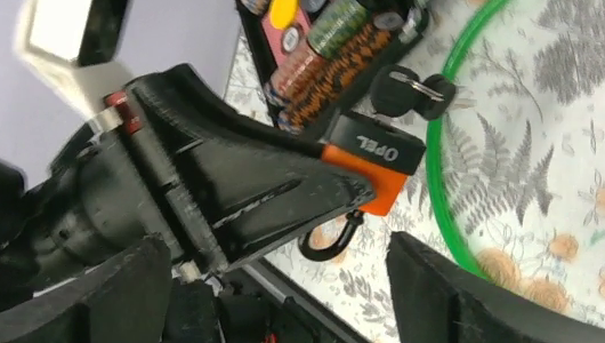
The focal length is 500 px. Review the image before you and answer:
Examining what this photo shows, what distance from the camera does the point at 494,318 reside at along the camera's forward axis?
83 mm

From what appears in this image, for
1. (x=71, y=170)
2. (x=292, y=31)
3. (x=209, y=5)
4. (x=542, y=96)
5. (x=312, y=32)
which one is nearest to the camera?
(x=71, y=170)

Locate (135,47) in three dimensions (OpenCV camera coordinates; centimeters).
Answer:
(-24.7, -18.2, 71.9)

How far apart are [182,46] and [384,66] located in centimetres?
40.8

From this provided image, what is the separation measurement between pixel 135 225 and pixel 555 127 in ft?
0.969

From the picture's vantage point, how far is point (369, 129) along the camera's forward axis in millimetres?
231

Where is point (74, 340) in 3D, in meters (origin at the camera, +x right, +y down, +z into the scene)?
(-0.037, 0.028, 0.078)

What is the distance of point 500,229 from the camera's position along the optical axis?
0.384 meters

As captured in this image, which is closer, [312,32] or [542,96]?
[542,96]

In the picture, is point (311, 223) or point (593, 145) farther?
point (593, 145)

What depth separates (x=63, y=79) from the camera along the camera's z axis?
21.7 centimetres

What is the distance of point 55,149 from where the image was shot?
2.269ft

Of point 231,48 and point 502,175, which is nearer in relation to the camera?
point 502,175

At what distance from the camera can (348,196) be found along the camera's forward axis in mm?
234

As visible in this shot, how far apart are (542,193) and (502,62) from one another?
109 mm

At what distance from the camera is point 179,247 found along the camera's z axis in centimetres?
22.7

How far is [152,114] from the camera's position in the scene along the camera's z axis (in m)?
0.220

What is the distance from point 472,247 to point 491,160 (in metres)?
0.071

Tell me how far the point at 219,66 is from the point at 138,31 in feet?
0.459

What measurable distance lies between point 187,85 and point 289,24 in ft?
1.158

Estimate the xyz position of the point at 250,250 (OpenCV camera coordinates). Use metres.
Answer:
(-0.025, 0.038, 0.237)

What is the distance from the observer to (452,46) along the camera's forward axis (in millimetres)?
434

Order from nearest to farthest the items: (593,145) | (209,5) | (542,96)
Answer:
(593,145) < (542,96) < (209,5)
